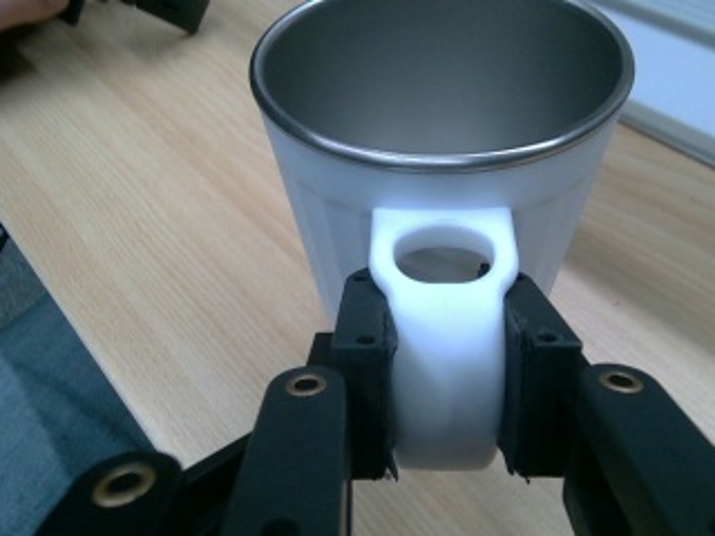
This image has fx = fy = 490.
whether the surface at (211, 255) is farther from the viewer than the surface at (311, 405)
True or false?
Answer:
True.
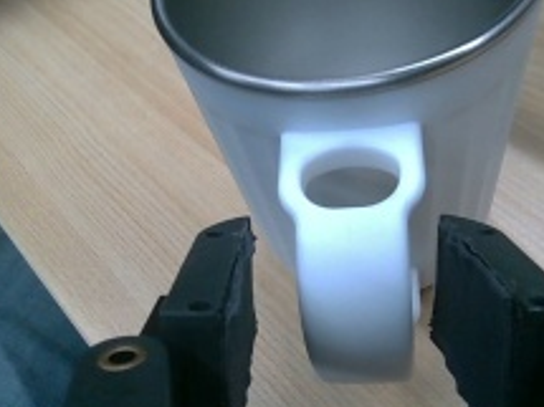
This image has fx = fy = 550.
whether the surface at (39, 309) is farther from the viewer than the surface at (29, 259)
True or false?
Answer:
True.
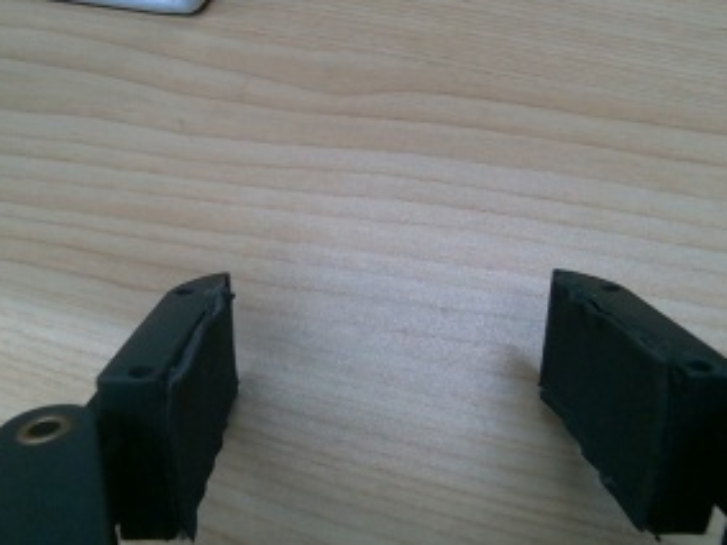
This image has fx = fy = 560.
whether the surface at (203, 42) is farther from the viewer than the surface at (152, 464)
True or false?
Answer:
True.
